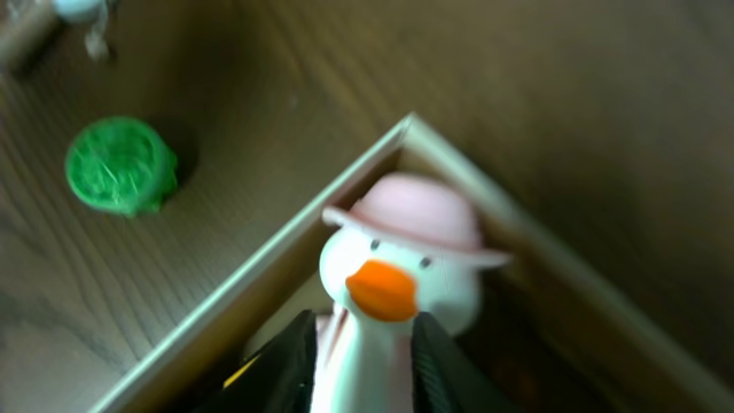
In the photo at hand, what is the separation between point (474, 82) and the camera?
24.1cm

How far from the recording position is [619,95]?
24.0 centimetres

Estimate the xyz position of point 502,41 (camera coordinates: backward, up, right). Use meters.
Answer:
(-0.249, 0.110, 0.094)

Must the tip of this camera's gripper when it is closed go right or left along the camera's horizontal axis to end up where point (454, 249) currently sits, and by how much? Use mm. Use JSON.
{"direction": "right", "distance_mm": 29}

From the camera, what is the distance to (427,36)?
0.249 metres

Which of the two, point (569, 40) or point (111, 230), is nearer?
point (111, 230)

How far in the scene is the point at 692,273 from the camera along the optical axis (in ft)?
0.700

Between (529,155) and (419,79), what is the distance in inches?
3.32

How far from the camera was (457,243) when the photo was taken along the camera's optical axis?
11.8 centimetres

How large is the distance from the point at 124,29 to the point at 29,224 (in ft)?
0.452

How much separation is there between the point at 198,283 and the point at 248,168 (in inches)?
2.85

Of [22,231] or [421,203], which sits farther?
[22,231]

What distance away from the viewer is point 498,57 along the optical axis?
9.68 inches

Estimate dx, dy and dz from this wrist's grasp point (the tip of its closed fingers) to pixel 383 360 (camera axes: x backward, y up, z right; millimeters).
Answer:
(-16, -12, 6)

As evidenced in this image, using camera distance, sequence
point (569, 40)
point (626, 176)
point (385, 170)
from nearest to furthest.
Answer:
point (385, 170)
point (626, 176)
point (569, 40)

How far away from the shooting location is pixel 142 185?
0.646 ft

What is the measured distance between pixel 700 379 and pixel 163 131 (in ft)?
1.111

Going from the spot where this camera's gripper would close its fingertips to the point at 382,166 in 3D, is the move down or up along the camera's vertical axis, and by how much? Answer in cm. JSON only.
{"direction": "up", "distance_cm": 4.8}

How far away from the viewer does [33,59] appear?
0.789 ft

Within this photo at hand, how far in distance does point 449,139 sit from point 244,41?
0.149 m

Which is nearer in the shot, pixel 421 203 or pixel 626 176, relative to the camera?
pixel 421 203

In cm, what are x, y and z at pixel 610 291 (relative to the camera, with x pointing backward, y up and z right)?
(-21.0, -5.0, 14.1)

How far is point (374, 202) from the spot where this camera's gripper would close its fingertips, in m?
0.046

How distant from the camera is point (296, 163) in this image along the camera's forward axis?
0.226 metres

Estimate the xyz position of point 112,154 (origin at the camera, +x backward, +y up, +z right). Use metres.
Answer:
(-0.200, 0.027, -0.136)

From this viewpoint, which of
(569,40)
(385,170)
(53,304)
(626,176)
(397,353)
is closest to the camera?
(397,353)

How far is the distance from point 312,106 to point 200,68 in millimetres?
79
